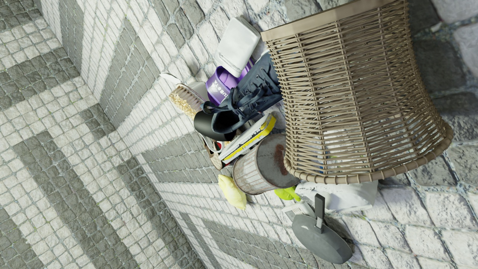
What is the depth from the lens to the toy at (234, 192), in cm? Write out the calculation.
Edges: (218, 175), (245, 208)
True span parallel to the image plane: about 16.0 cm
Span in pixels = sqrt((245 - 218)^2 + (208 - 175)^2) = 43 px
Focal length: about 340 px
Depth = focal length * true span / span in pixels = 340 * 16.0 / 43 = 126.5 cm
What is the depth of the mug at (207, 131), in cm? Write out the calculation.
Edges: (196, 113), (231, 139)
True span parallel to the image plane: about 11.9 cm
Span in pixels = sqrt((231 - 196)^2 + (139 - 113)^2) = 44 px
Depth = focal length * true span / span in pixels = 340 * 11.9 / 44 = 92.0 cm
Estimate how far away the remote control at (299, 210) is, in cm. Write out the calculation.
Edges: (282, 209), (316, 217)
True span parallel to the image plane: about 10.1 cm
Span in pixels = sqrt((316 - 282)^2 + (217 - 209)^2) = 35 px
Depth = focal length * true span / span in pixels = 340 * 10.1 / 35 = 98.1 cm
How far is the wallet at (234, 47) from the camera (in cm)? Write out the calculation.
Edges: (249, 22), (224, 68)
True span parallel to the image plane: about 11.5 cm
Span in pixels = sqrt((249 - 224)^2 + (68 - 22)^2) = 52 px
Depth = focal length * true span / span in pixels = 340 * 11.5 / 52 = 75.2 cm
